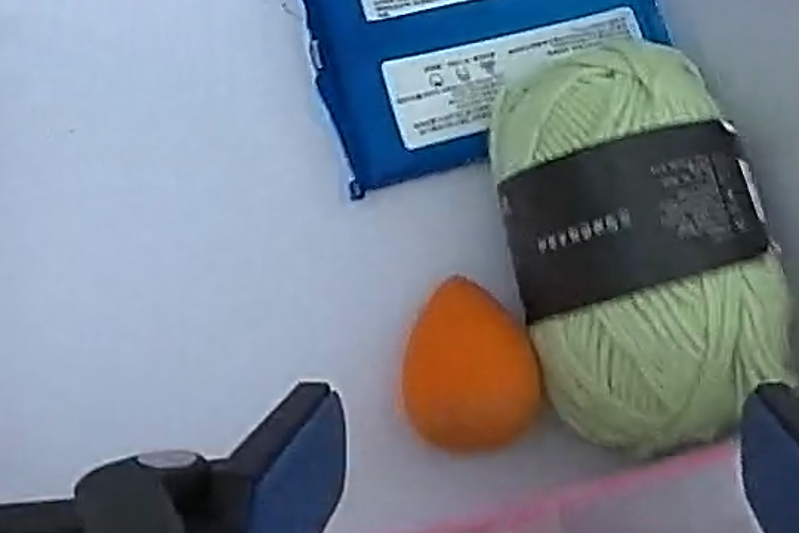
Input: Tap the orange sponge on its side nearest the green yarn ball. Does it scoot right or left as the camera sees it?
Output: Left.
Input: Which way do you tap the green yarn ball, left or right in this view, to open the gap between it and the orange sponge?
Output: Right.
